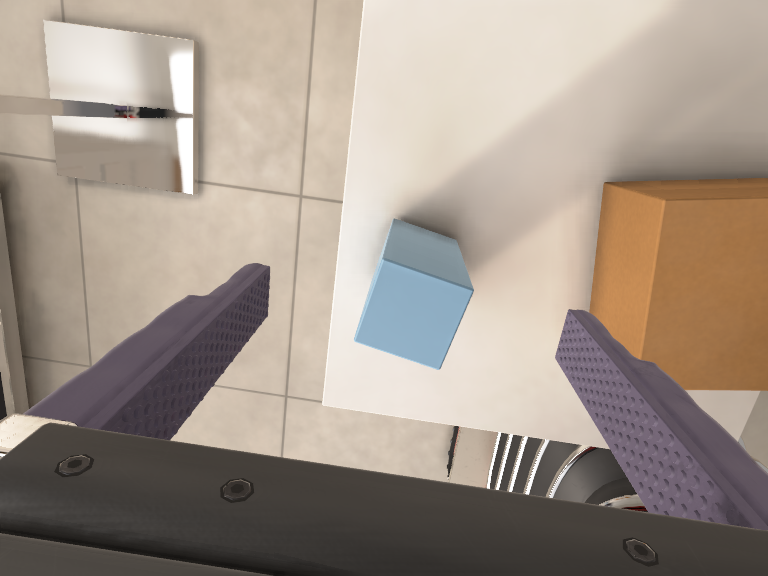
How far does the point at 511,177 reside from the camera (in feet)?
1.527

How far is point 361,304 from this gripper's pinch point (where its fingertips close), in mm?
313

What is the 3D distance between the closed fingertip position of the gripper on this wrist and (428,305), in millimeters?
137

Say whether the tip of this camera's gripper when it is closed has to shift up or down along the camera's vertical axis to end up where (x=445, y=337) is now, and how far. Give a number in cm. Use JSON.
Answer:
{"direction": "down", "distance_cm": 2.6}

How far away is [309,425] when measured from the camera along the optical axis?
4.758 feet

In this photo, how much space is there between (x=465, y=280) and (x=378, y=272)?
66 mm

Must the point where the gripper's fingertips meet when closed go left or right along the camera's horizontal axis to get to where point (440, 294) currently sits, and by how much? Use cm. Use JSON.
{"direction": "right", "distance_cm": 2.7}

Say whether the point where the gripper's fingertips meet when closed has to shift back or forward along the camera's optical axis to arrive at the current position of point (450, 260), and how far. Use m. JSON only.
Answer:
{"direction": "forward", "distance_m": 0.187}

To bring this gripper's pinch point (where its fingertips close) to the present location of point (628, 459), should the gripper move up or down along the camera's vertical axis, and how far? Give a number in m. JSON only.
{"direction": "down", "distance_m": 0.040}

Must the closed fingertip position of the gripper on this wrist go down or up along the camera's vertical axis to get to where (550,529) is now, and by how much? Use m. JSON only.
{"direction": "down", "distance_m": 0.025}

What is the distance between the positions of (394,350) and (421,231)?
15.4 cm

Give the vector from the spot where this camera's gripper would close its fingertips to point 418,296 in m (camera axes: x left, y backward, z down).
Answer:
(-0.012, -0.134, -0.004)

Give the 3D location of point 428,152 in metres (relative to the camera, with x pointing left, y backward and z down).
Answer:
(-0.044, -0.463, -0.133)

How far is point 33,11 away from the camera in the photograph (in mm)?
1131

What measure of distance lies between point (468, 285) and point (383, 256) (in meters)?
0.065

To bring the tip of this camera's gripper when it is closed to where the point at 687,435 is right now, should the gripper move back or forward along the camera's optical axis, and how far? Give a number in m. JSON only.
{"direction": "back", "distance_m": 0.088}

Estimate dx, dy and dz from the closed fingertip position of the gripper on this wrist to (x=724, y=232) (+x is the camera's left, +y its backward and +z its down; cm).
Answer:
(-24.0, -14.4, -5.2)

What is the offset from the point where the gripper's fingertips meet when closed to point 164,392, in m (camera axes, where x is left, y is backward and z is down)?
(0.069, 0.089, 0.016)

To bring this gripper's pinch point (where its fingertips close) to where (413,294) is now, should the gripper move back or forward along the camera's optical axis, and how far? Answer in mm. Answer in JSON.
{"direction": "forward", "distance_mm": 134}

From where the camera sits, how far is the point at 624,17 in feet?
1.365
